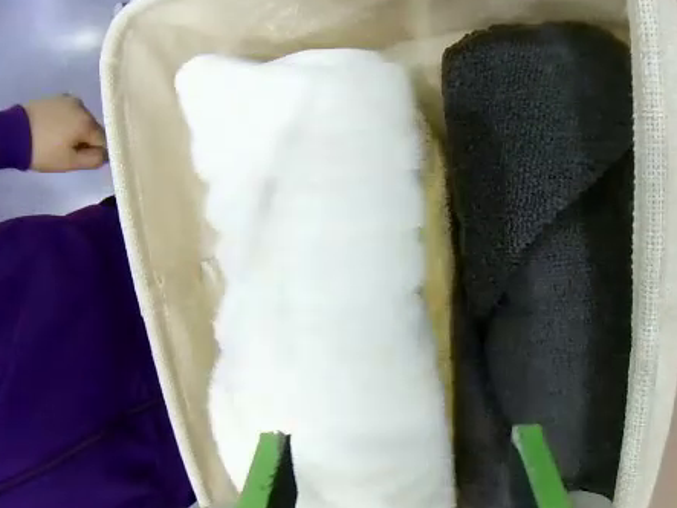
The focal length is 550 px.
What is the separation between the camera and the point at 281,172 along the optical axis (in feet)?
0.639

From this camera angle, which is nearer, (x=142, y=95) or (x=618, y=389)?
(x=618, y=389)

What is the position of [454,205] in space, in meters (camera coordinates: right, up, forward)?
(0.044, 0.019, 0.210)

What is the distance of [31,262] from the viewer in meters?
0.419

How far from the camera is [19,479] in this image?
0.360m

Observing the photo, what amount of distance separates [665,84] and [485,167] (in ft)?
0.272

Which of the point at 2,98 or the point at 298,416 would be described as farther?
the point at 2,98

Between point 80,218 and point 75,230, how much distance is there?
2.6 centimetres

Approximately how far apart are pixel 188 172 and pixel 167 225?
0.092ft

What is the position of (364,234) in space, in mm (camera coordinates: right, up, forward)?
(9, 7, 188)

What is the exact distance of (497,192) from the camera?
191 mm

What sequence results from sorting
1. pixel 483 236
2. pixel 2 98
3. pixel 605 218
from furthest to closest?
pixel 2 98, pixel 483 236, pixel 605 218

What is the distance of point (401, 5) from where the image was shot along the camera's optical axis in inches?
8.42

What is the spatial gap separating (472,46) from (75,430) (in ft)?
1.343

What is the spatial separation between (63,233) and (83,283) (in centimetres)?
5.1

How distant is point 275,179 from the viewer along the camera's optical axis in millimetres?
196

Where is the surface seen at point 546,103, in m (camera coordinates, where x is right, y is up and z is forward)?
(0.070, 0.053, 0.177)

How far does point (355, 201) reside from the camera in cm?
18.7

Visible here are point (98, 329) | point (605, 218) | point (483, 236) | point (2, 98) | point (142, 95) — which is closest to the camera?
point (605, 218)

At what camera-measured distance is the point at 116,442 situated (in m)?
0.438

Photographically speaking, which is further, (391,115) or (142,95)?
(142,95)

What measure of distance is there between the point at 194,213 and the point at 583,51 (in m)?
0.192

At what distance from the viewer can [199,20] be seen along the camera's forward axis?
0.764 ft
